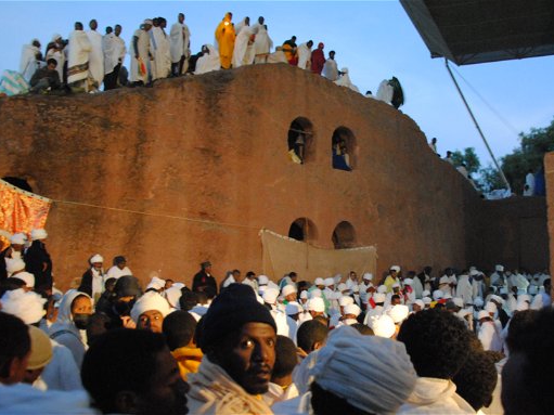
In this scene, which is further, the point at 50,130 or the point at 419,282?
the point at 419,282

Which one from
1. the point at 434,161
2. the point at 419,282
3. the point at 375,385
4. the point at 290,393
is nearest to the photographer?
the point at 375,385

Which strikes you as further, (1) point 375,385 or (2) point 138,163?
(2) point 138,163

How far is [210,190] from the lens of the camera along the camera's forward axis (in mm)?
14743

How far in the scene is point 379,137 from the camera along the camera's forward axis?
19.4 metres

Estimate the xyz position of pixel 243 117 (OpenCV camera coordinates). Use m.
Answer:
(-0.74, -1.98, 15.53)

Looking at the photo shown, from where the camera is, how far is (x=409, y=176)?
20285 millimetres

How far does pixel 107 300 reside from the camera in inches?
264

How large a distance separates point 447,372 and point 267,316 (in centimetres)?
93

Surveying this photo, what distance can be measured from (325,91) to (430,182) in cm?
541

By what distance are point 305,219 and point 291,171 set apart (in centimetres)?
126

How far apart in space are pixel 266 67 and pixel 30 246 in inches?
303

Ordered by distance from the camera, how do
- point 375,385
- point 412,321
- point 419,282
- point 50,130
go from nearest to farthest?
point 375,385, point 412,321, point 50,130, point 419,282

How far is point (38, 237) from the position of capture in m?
10.9

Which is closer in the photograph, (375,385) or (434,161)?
(375,385)

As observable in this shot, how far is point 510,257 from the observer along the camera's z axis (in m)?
24.5

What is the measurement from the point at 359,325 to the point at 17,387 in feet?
12.8

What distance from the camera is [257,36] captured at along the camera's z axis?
58.1 ft

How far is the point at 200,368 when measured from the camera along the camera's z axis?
3001mm

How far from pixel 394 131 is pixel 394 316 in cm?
1190

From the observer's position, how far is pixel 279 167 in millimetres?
16256

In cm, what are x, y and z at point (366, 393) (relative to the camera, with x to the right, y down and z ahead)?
(31, 65, 244)

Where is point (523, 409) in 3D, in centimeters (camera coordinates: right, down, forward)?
(62, 51, 175)
